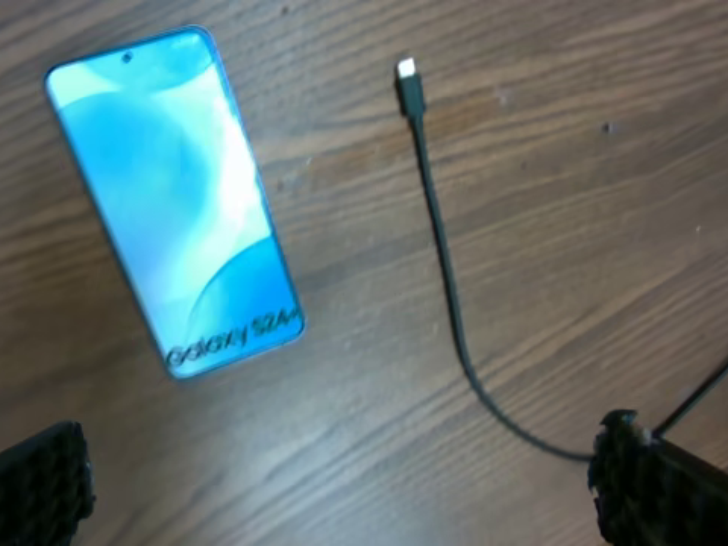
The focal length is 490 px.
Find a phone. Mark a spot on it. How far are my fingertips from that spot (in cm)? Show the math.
Where the fingertips would meet: pixel (323, 448), depth: about 9.5 cm
Phone: pixel (141, 99), depth: about 21.9 cm
Forward = object depth - fingertip depth = 21.9 - 9.5 = 12.4 cm
Right of the fingertips: about -8.2 cm
Down from the fingertips: about -11.2 cm
Total distance = sqrt(forward^2 + right^2 + down^2) = sqrt(12.4^2 + (-8.2)^2 + (-11.2)^2) = 18.6 cm
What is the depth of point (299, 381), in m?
0.28
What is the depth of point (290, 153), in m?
0.25
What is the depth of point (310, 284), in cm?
26.8
